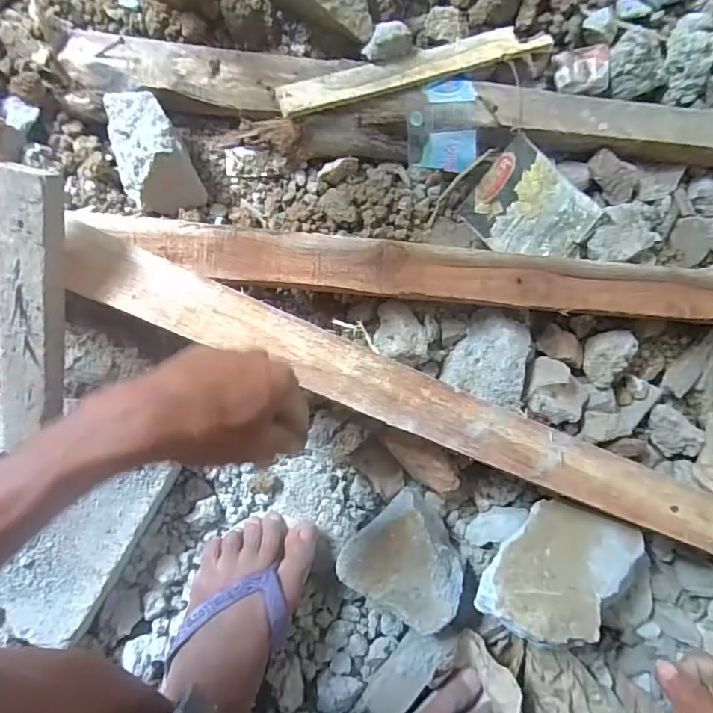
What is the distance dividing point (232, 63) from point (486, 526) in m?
0.573

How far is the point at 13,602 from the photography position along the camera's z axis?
43.8cm

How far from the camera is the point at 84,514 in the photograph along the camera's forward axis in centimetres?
45.7

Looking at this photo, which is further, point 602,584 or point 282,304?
point 282,304

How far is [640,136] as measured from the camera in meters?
0.547

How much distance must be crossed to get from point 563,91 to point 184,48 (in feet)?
1.357

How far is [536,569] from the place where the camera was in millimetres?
468

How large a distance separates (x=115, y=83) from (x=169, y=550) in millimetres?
490

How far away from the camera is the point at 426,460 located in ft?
1.701

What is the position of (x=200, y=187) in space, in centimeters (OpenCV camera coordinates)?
(-16.9, -18.4, 53.8)

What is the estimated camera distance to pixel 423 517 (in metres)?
0.480

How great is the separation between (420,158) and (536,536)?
41.0 cm

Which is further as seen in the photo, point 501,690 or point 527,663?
point 527,663

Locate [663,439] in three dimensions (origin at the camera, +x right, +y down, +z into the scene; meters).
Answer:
(0.354, 0.095, 0.570)

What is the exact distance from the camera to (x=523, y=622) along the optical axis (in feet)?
1.459

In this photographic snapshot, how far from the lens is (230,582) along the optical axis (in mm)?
467

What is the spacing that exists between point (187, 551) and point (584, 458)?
40.2 cm

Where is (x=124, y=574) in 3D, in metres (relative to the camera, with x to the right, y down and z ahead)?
(-0.236, 0.221, 0.502)

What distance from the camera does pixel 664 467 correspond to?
588 millimetres

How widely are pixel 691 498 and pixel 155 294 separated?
1.698 ft

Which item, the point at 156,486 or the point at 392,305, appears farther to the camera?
the point at 392,305
